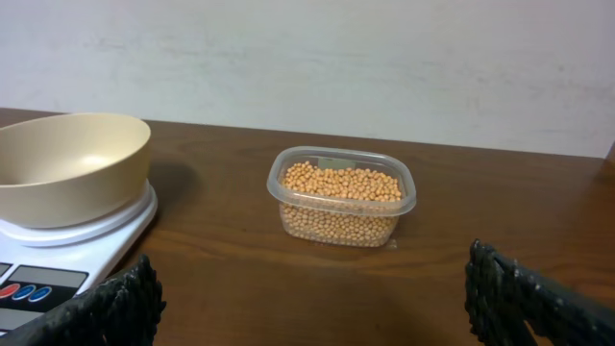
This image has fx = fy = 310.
* **the scale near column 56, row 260 L/R of the gripper:** Left.
* **approach-axis distance from the fingertips to the scale:** 15 cm.
* **claw tip to the bowl near column 75, row 155 distance:** 41 cm.
